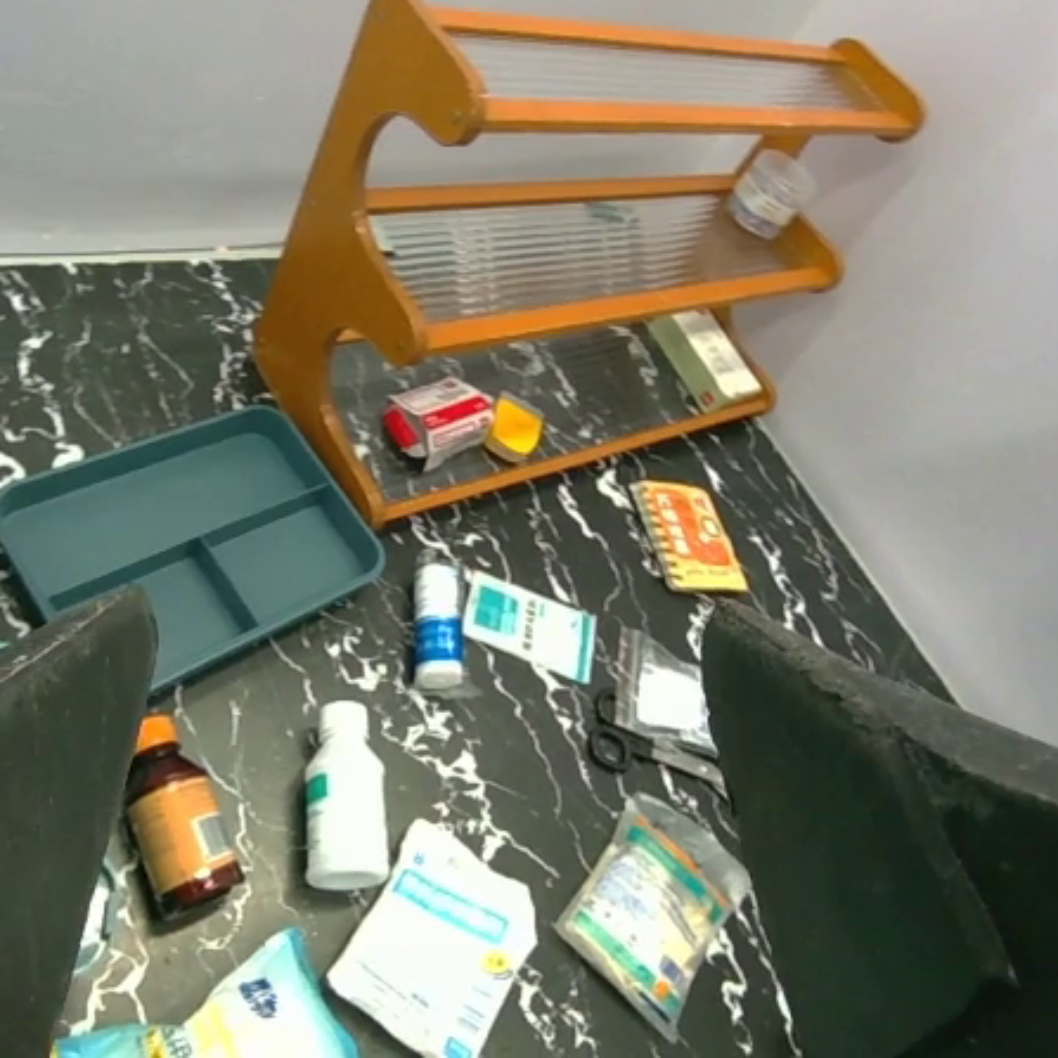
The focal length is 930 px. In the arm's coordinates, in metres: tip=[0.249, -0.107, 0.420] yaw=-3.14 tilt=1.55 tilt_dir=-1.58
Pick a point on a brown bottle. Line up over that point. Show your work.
Brown bottle: at (190, 857)
Spot straight below the gripper: (86, 1019)
Error right in the image ≈ 0.029 m
Error up in the image ≈ 0.067 m
Image right, in the arm's axes = (cos(yaw), sin(yaw)) = (cos(-3.14), sin(-3.14)) = (-1.000, -0.002)
Image up, in the arm's axes = (-sin(yaw), cos(yaw)) = (0.002, -1.000)
Move = error right × image right + error up × image up = 0.029 × (-1.000, -0.002) + 0.067 × (0.002, -1.000) = (-0.029, -0.067) m
Target = tip + move = (0.249, -0.107) + (-0.029, -0.067) = (0.220, -0.174) m
Length of the move = √((-0.029)² + (-0.067)²) = 0.073 m
Already lined up (within 0.02 m)? 0.073 ≥ 0.02, so no
